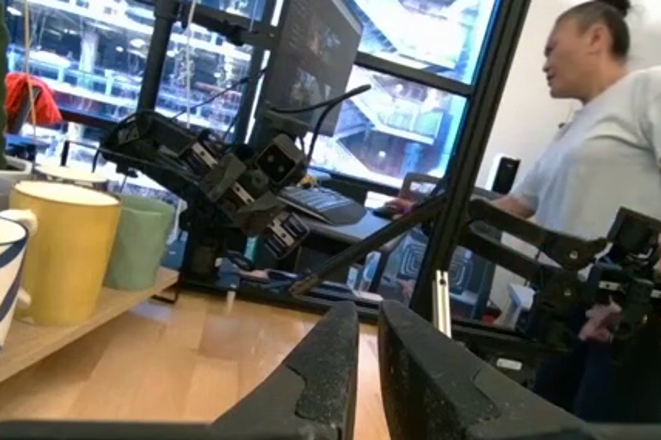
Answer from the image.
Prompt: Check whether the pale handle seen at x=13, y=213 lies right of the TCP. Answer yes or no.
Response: no

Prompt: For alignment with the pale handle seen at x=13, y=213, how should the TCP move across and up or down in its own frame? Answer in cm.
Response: left 25.3 cm, down 6.5 cm

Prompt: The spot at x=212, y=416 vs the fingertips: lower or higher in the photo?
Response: lower

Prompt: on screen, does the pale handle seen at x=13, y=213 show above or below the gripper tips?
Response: above

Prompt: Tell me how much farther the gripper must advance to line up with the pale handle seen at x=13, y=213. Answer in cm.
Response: ~27.7 cm

